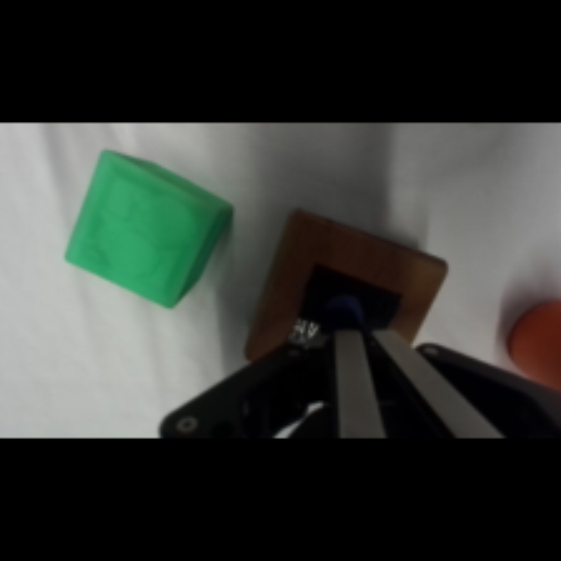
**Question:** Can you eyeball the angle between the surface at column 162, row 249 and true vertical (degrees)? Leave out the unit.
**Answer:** 88

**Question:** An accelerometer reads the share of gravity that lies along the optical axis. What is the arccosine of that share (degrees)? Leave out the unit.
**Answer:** 14

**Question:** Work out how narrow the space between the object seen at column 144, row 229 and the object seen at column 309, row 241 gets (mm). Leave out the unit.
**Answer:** 31

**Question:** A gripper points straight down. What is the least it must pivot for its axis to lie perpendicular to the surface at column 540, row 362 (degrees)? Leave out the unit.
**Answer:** 82

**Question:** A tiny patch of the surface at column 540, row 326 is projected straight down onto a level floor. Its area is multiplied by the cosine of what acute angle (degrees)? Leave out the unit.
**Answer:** 85

